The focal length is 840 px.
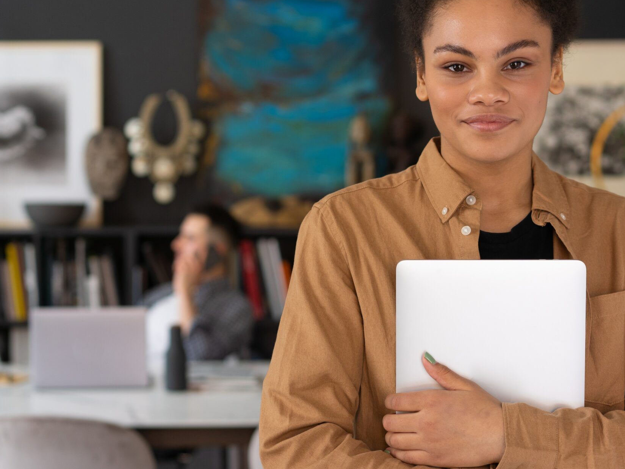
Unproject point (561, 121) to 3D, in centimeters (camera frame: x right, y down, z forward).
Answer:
(131, -59, 437)

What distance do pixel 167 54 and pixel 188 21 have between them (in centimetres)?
21

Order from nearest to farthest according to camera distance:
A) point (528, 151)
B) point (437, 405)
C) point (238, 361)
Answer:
point (437, 405)
point (528, 151)
point (238, 361)

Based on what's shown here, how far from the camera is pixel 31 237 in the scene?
435 centimetres

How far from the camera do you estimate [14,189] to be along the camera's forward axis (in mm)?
4428

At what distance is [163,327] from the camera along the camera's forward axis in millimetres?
3901

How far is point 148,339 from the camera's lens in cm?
381

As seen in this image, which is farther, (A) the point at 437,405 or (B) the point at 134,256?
(B) the point at 134,256

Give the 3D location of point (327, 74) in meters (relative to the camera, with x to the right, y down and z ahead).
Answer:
(0.08, -0.84, 4.40)

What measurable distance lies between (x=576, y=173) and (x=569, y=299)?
11.4 feet

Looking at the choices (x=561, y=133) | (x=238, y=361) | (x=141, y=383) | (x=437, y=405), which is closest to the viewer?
(x=437, y=405)

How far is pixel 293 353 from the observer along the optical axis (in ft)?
3.51

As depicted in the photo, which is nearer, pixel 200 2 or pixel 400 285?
pixel 400 285

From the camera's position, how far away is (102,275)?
14.1ft

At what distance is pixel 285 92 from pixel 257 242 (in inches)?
31.7

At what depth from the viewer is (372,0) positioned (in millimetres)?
4395

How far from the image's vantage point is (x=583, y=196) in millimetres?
1257

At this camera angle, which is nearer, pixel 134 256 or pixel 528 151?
pixel 528 151

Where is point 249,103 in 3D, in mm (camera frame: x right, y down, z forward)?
(-331, -690, 4407)

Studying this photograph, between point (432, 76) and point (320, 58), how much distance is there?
11.0 feet

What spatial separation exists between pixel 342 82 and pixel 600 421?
351 cm

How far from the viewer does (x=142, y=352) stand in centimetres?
305

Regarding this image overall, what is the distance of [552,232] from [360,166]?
10.2ft
